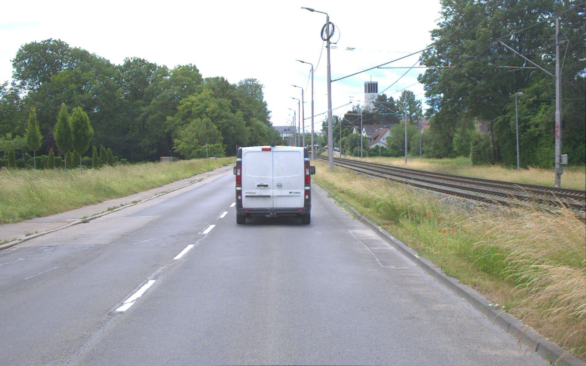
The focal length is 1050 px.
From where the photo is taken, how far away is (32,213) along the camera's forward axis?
28.3m

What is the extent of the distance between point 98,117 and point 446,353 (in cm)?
7182

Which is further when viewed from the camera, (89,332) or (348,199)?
(348,199)

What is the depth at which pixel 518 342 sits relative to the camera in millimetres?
9029

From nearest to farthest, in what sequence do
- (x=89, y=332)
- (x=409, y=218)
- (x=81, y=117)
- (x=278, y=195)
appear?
1. (x=89, y=332)
2. (x=409, y=218)
3. (x=278, y=195)
4. (x=81, y=117)

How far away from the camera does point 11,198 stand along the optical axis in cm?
2899

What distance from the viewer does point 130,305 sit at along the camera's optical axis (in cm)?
1148

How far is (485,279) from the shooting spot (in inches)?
502

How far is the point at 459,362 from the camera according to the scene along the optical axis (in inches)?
324

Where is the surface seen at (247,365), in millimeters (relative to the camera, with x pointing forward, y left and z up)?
(8098, 334, -1437)

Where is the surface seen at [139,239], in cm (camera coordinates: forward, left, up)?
(2168, 315, -124)

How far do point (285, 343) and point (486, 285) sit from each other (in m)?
3.78

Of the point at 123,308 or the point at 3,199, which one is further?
the point at 3,199

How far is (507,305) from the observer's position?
10.6 metres

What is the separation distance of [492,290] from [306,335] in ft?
9.88

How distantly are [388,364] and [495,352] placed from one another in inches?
40.9

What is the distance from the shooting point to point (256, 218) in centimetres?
2516

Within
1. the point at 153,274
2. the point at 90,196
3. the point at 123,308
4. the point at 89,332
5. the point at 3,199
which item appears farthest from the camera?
the point at 90,196

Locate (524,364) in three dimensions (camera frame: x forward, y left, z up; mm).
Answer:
(8176, -1825, -1442)

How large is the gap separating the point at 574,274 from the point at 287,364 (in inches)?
90.1

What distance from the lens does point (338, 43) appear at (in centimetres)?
5292

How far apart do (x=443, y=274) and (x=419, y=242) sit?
5.13 meters

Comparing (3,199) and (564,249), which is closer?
(564,249)
